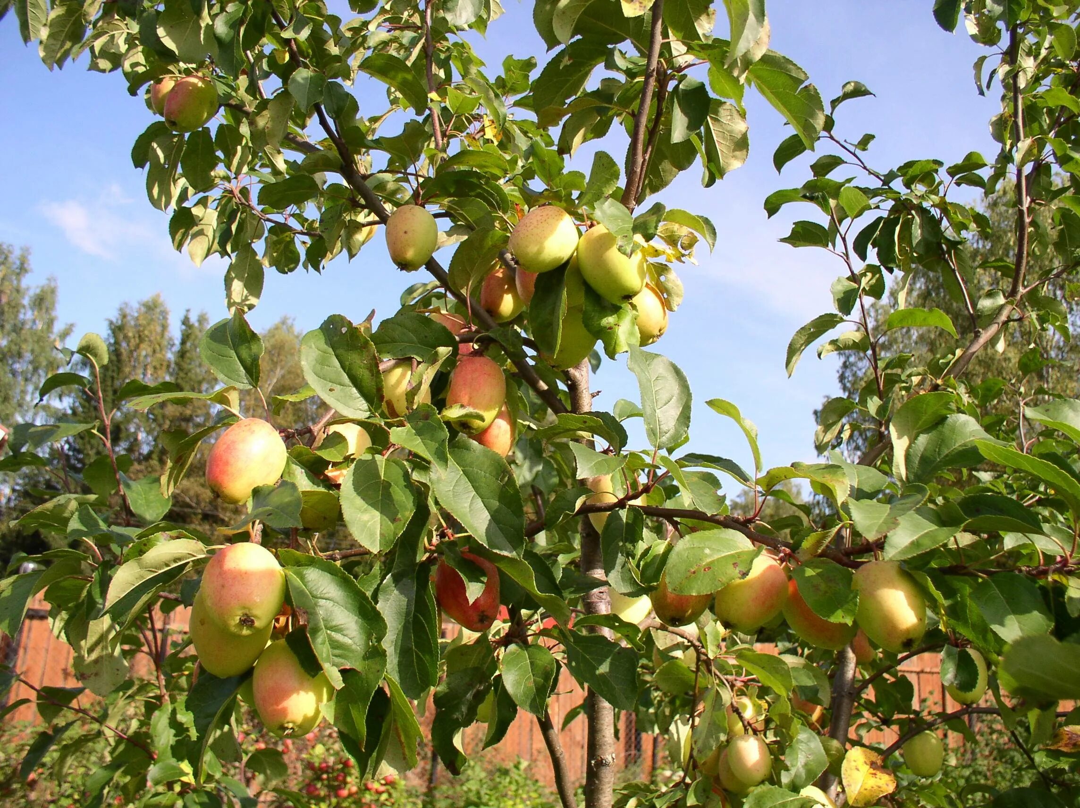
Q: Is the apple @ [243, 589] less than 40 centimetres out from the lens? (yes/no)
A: No.
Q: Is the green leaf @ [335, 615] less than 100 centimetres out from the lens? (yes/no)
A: Yes.
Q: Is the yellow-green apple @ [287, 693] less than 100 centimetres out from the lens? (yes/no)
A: Yes.
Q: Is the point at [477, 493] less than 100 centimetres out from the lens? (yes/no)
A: Yes.
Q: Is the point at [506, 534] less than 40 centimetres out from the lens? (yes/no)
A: No.
